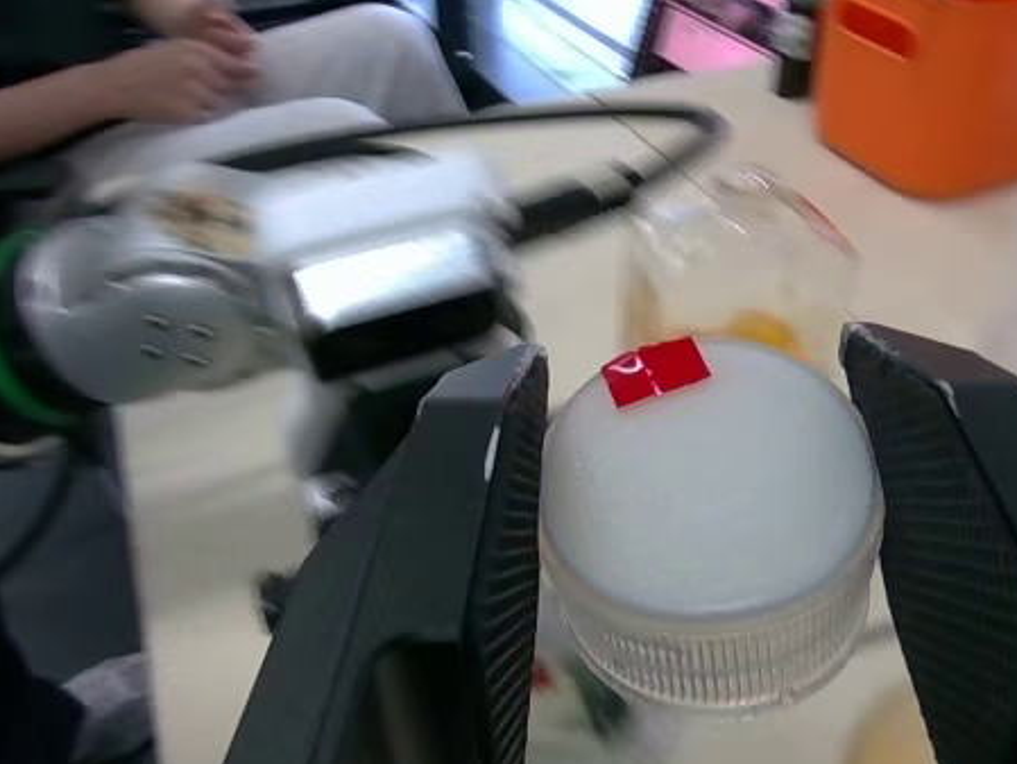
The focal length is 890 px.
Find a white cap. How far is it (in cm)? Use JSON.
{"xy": [710, 508], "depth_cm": 8.7}
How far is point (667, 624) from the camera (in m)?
0.081
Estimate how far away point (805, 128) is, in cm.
74.7
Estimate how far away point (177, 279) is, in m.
0.243
